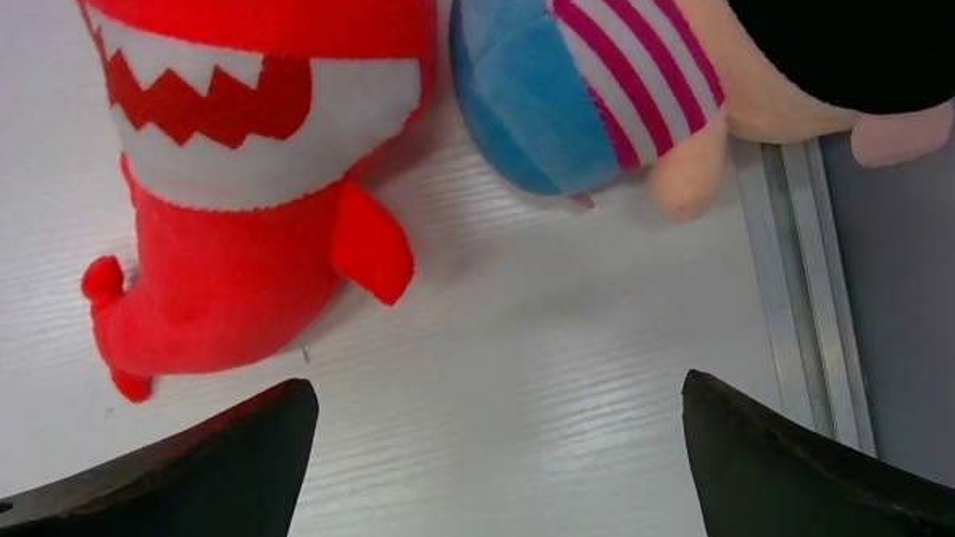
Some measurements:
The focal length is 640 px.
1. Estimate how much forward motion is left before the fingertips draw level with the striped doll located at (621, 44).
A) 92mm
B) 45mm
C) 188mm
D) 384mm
A
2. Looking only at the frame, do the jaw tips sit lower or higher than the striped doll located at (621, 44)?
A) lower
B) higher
A
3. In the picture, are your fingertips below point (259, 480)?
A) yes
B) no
B
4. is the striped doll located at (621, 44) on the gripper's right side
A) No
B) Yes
B
